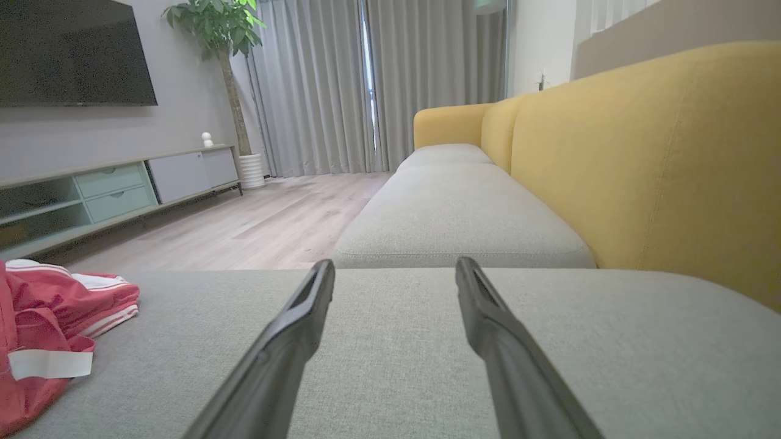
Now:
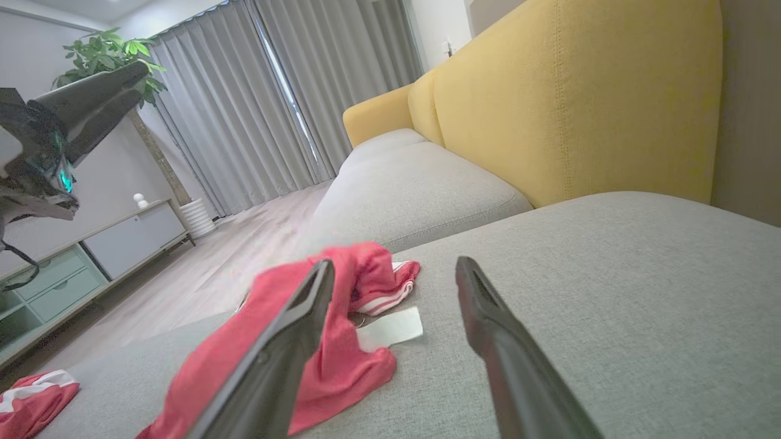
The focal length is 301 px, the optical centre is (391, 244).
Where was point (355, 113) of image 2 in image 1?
[427, 116]
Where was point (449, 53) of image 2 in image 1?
[540, 85]
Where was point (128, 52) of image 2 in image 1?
[237, 2]
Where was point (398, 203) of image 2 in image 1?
[459, 219]
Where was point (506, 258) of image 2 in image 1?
[577, 311]
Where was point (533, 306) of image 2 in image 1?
[603, 370]
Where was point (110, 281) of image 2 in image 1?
[159, 204]
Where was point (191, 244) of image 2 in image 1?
[239, 193]
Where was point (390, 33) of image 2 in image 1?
[485, 49]
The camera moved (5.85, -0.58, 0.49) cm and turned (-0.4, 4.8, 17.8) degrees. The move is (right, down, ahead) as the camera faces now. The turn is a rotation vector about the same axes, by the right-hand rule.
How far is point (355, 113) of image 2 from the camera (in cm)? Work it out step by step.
In image 1: (427, 116)
Lens distortion: small
Without the rotation = (427, 116) rotated by (0.4, -4.8, -17.8) degrees = (361, 113)
Shift in x = 361 - 355 = 6 px, too small to triangulate
Estimated depth ≈ 264.2 cm
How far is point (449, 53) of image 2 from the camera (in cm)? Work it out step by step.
In image 1: (540, 85)
Lens distortion: small
Without the rotation = (540, 85) rotated by (0.4, -4.8, -17.8) degrees = (457, 54)
Shift in x = 457 - 449 = 8 px, too small to triangulate
Estimated depth ≈ 206.2 cm
